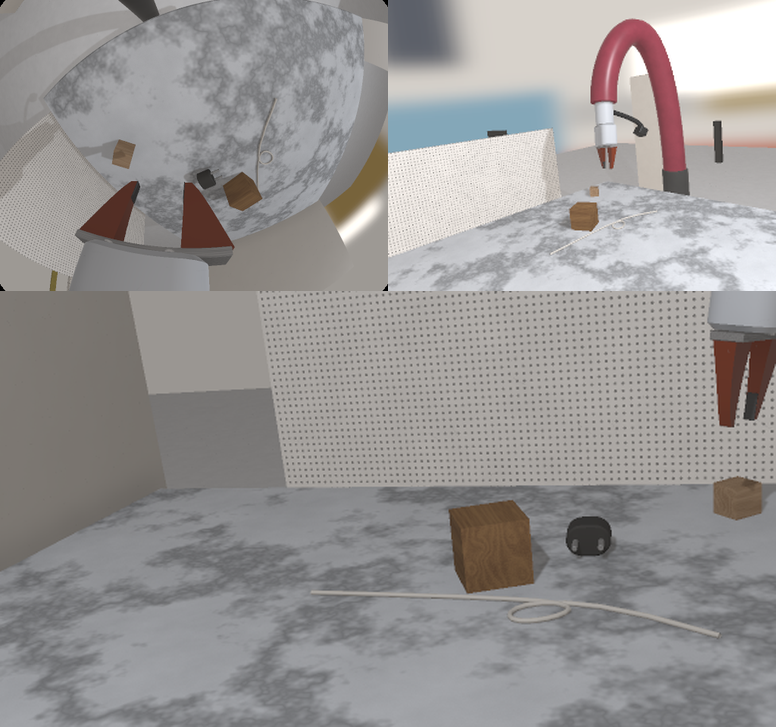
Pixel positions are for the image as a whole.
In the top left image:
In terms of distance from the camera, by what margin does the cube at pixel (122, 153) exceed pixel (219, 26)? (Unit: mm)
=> about 53 millimeters
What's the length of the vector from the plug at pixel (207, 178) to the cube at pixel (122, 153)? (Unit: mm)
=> about 132 millimeters
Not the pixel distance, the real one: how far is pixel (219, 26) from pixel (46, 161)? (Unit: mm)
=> about 603 millimeters
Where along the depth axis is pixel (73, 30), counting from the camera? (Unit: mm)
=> about 443 millimeters
